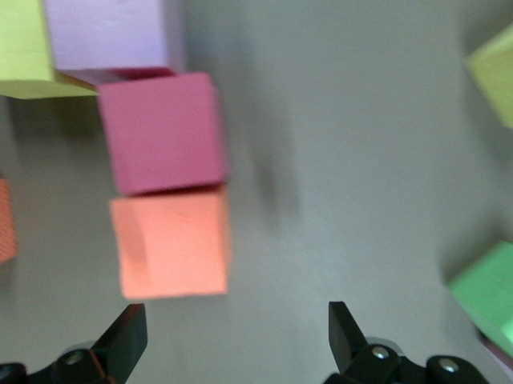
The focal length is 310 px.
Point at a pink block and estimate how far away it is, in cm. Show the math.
Location: (161, 122)
Edges: (155, 78), (170, 189)
Apparent size = √((170 - 155)² + (189 - 78)²) = 112 px
True size ≈ 5.9 cm
Distance = focal length × true size / apparent size = 310 × 5.9 / 112 = 16.3 cm
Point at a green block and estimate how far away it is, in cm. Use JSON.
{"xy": [483, 288], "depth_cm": 22.9}
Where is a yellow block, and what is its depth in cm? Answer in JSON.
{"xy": [29, 76], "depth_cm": 16.2}
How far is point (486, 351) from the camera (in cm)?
26.4
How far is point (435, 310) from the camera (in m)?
0.256
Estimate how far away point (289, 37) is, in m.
0.218
